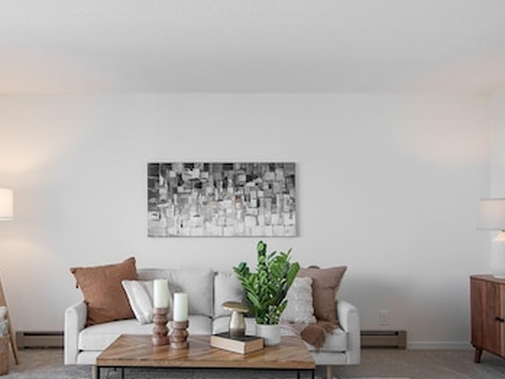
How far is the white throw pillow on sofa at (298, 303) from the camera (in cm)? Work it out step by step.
Edge pixels: (298, 276), (298, 324)
True span ≈ 38.4 cm
Apparent span = 324 - 276 = 48 px
Focal length ≈ 460 px
Depth = focal length × true span / apparent span = 460 × 38.4 / 48 = 368.0 cm
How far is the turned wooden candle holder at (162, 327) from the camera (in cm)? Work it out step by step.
Edge pixels: (160, 307), (161, 346)
True span ≈ 22.2 cm
Apparent span = √((161 - 160)² + (346 - 307)²) = 39 px
Depth = focal length × true span / apparent span = 460 × 22.2 / 39 = 261.8 cm
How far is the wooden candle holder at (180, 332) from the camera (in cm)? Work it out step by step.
Edge pixels: (179, 320), (179, 349)
True span ≈ 16.0 cm
Apparent span = 349 - 320 = 29 px
Depth = focal length × true span / apparent span = 460 × 16.0 / 29 = 253.8 cm
